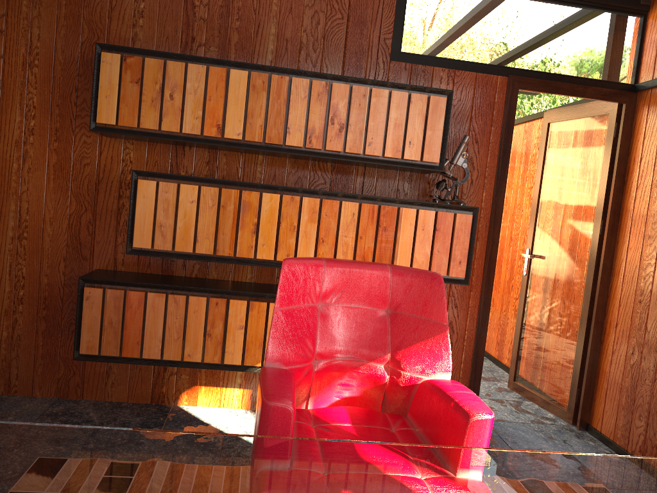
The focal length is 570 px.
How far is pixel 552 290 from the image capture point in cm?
362

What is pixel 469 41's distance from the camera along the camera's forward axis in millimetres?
3034

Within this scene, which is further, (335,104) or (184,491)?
(335,104)

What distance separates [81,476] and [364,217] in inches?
74.9

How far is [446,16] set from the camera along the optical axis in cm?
301

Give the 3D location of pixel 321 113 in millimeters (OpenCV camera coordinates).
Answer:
(-34, -616, 2644)

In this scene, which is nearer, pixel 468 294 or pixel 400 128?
pixel 400 128

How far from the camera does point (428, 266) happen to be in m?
2.80

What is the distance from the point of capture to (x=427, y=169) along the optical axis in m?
2.75

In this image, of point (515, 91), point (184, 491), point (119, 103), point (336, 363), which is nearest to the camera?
point (184, 491)

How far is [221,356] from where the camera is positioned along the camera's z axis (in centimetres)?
269

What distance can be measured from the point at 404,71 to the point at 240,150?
3.17ft

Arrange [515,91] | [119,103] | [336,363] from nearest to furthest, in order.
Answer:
1. [336,363]
2. [119,103]
3. [515,91]

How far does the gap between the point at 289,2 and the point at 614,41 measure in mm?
1793

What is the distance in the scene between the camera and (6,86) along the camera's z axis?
278 centimetres

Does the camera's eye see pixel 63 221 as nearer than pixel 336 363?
No

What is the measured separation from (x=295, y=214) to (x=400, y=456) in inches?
63.6

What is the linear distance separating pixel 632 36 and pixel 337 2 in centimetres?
165

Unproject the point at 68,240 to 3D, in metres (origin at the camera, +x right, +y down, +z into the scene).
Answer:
(-1.31, -0.03, 2.87)

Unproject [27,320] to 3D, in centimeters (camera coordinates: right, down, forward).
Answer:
(-153, 38, 289)

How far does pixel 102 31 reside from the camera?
2.80m

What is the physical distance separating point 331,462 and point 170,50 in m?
2.35

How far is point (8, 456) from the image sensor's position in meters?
1.03
